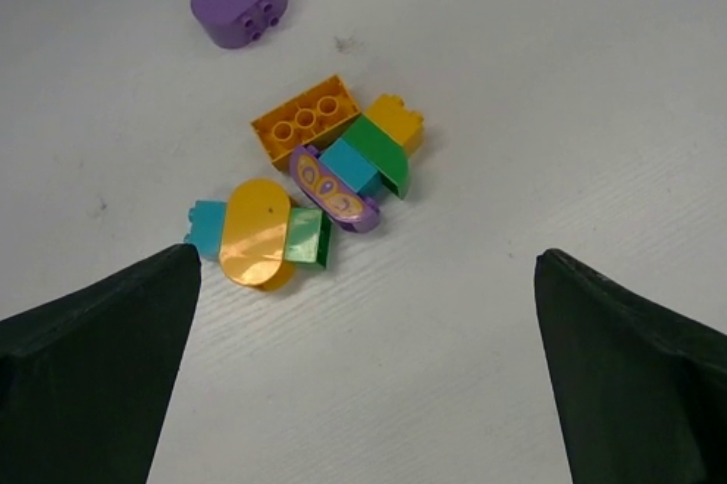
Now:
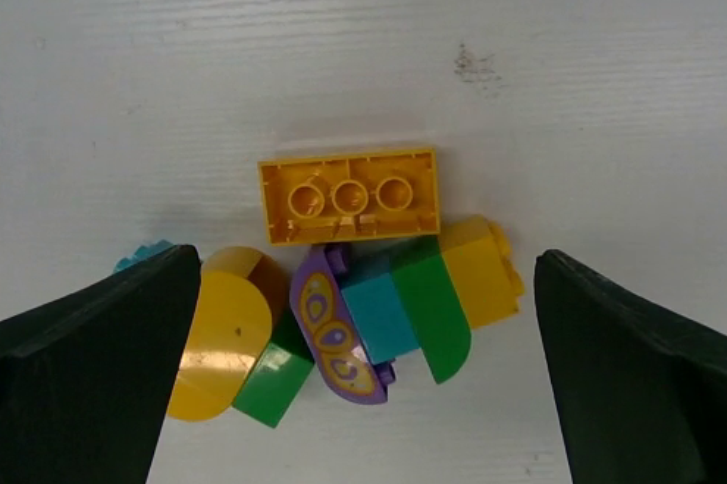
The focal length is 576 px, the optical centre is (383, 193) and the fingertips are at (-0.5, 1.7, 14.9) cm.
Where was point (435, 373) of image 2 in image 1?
[394, 178]
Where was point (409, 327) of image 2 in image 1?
[365, 161]
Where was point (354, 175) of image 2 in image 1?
[302, 105]
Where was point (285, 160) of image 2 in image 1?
[263, 114]
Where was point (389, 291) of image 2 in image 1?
[345, 146]
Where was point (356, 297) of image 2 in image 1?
[328, 157]
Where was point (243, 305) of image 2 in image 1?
[267, 194]
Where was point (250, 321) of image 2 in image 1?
[275, 201]
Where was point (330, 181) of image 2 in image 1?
[290, 115]
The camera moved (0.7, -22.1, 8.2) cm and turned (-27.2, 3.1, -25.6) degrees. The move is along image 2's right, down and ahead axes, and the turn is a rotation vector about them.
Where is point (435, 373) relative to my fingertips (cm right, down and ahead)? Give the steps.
In image 1: (394, 178)
Lens distortion: small
Corrected for the turn = (394, 178) rotated by (27.2, -3.1, 25.6) degrees = (436, -112)
Shift in y = -112 - 373 = -485 px
Pixels from centre = -112 - 193 = -305 px
Depth = (focal length × move down - pixels from centre × move ahead) / shift = (576 × (-22.1) - (-305) × 8.2) / (-485) = (-12729.6 - (-2501)) / (-485) = -10228.6 / (-485) = 21.1 cm
Right of the camera = (x - centre x) × depth / focal length = (435 - 383) × 21.1 / 576 = 1.9 cm
Down from the camera = (y - centre y) × depth / focal length = (373 - 193) × 21.1 / 576 = 6.6 cm
Offset = (right, down, depth) - fingertips = (1.9, 6.6, 21.1) - (-0.5, 1.7, 14.9) = (2.4, 4.9, 6.2) cm
Between the fingers? no
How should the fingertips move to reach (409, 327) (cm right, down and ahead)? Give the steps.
In image 1: (365, 161)
Lens distortion: small
Corrected for the turn = (365, 161) rotated by (27.2, -3.1, 25.6) degrees = (415, -148)
Shift in y = -148 - 327 = -475 px
Pixels from centre = -148 - 193 = -341 px
Depth = (focal length × move down - pixels from centre × move ahead) / shift = (576 × (-22.1) - (-341) × 8.2) / (-475) = (-12729.6 - (-2796.2)) / (-475) = -9933.4 / (-475) = 20.9 cm
Right of the camera = (x - centre x) × depth / focal length = (409 - 383) × 20.9 / 576 = 0.9 cm
Down from the camera = (y - centre y) × depth / focal length = (327 - 193) × 20.9 / 576 = 4.9 cm
Offset = (right, down, depth) - fingertips = (0.9, 4.9, 20.9) - (-0.5, 1.7, 14.9) = (1.4, 3.2, 6.0) cm
Between the fingers? no
